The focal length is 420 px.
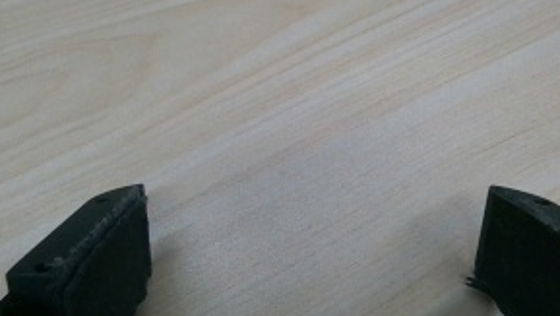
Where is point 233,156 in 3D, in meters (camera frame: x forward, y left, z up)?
(0.126, 0.014, 0.000)

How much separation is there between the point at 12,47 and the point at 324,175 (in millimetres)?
120

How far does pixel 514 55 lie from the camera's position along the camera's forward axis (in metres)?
0.14

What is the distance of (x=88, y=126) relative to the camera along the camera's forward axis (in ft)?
0.43

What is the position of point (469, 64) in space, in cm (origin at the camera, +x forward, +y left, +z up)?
(14.3, -6.4, 3.1)

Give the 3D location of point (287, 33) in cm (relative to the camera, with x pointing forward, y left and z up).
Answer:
(15.1, -0.3, 4.4)

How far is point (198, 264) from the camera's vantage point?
10.9 centimetres

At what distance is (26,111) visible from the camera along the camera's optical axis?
136mm

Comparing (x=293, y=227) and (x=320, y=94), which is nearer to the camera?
(x=293, y=227)

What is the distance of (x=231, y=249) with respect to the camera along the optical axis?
0.11 metres

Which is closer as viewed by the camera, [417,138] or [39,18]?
[417,138]

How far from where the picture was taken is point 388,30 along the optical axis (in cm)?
15.2

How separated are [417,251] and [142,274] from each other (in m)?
0.07

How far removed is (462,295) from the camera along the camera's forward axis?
10.4cm

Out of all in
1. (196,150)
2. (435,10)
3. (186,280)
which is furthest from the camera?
(435,10)

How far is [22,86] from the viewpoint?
14.1cm

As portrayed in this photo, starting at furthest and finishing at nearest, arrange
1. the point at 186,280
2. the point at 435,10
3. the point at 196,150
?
the point at 435,10
the point at 196,150
the point at 186,280

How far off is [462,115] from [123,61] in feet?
0.37

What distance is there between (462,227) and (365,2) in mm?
91

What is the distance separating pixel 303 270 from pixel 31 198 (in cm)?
8.0

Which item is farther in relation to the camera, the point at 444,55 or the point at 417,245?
the point at 444,55

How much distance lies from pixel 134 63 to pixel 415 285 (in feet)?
0.37

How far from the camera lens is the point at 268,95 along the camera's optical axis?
137mm
